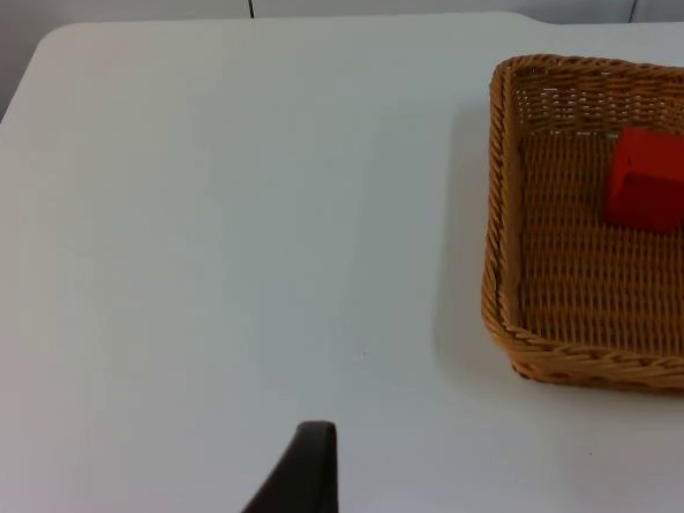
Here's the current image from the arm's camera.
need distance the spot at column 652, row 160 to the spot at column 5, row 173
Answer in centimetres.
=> ~51.0 cm
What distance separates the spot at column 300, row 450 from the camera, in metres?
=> ~0.133 m
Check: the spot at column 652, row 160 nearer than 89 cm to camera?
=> Yes
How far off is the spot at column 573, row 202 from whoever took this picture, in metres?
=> ~0.545 m
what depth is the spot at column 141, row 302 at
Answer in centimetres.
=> ~50.8 cm
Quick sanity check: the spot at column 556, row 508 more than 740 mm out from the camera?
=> No
